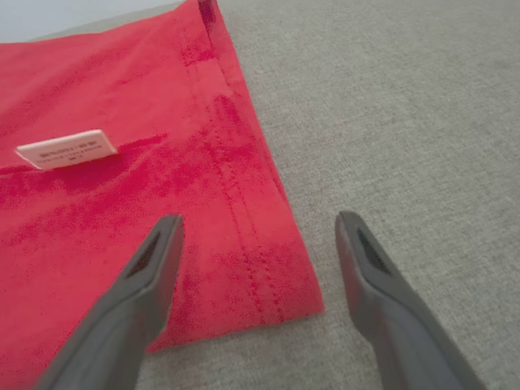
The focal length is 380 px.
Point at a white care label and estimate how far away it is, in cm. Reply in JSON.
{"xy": [67, 148], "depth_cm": 13.9}
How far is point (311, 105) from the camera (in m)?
0.175
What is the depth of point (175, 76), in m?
0.190
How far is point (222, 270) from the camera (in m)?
0.113
